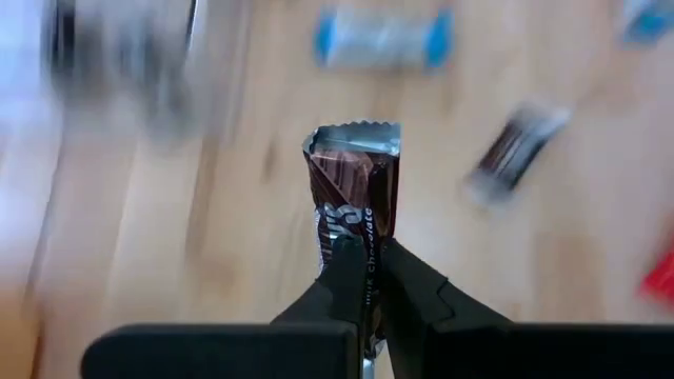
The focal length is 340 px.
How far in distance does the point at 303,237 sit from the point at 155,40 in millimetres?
186

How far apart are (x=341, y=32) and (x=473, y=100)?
4.15 inches

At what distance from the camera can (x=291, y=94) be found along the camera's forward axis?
9.46 inches

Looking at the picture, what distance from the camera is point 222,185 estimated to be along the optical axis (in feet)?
0.733

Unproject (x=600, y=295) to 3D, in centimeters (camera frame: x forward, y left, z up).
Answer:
(20.7, -16.0, -6.3)

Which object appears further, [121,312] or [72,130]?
[72,130]

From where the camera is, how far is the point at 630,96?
0.240 meters

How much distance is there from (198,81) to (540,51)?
25.0cm

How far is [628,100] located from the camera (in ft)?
0.786

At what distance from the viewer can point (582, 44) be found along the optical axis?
0.824ft

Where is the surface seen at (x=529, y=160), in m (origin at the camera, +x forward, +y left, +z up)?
(0.219, -0.122, 0.021)

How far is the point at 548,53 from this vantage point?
0.818ft

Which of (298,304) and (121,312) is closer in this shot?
(298,304)

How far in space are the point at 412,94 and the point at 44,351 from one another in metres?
0.279

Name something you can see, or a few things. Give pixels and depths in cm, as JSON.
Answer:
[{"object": "dark brown candy", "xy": [356, 195], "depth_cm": 9.8}]

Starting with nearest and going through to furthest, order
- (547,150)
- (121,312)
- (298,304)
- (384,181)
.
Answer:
(298,304), (384,181), (121,312), (547,150)

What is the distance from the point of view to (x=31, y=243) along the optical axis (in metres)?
0.213

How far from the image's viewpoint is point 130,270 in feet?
0.688
